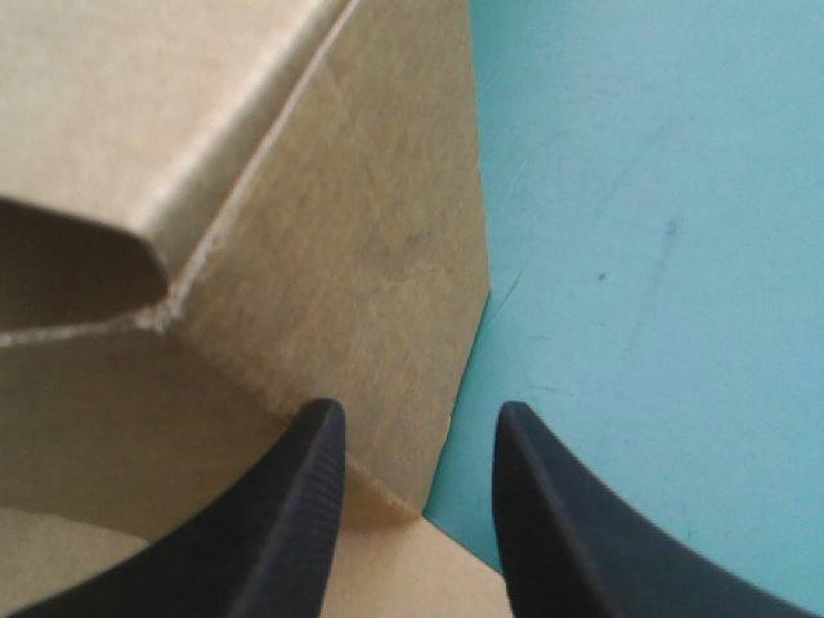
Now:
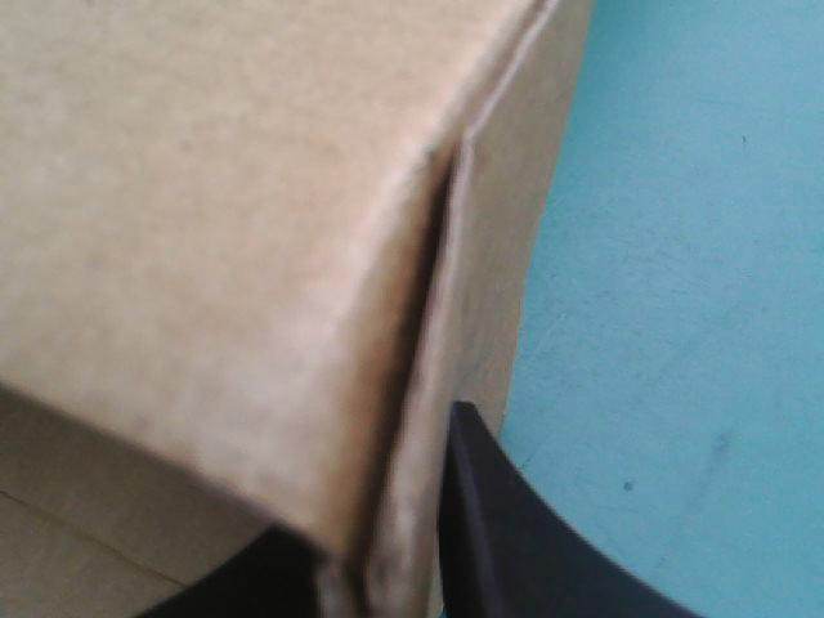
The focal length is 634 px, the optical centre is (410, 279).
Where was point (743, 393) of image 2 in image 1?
[683, 186]
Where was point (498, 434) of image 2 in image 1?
[491, 263]
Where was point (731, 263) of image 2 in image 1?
[659, 86]
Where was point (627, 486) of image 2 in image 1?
[601, 277]
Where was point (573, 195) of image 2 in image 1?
[517, 59]
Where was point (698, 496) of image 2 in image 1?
[659, 271]
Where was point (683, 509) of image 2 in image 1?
[648, 283]
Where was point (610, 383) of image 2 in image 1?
[575, 203]
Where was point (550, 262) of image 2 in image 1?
[507, 118]
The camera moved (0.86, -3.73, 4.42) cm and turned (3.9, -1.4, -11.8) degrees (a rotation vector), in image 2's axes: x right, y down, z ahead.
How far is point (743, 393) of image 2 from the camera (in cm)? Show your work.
Same point in image 1: (683, 186)
Lens distortion: small
Corrected for the turn = (683, 186) rotated by (-3.9, 1.4, 11.8) degrees = (709, 288)
Parallax in y = 288 - 393 = -105 px
Pixels from centre = 288 - 279 = 9 px
Depth = (focal length * move down - pixels from centre * move ahead) / parallax = (634 * (-3.73) - 9 * 4.42) / (-105) = (-2364.82 - 39.78) / (-105) = -2404.6 / (-105) = 22.9 cm
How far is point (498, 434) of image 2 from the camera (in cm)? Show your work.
Same point in image 1: (491, 263)
Lens distortion: small
Corrected for the turn = (491, 263) rotated by (-3.9, 1.4, 11.8) degrees = (504, 324)
Parallax in y = 324 - 434 = -110 px
Pixels from centre = 324 - 279 = 45 px
Depth = (focal length * move down - pixels from centre * move ahead) / parallax = (634 * (-3.73) - 45 * 4.42) / (-110) = (-2364.82 - 198.9) / (-110) = -2563.72 / (-110) = 23.3 cm
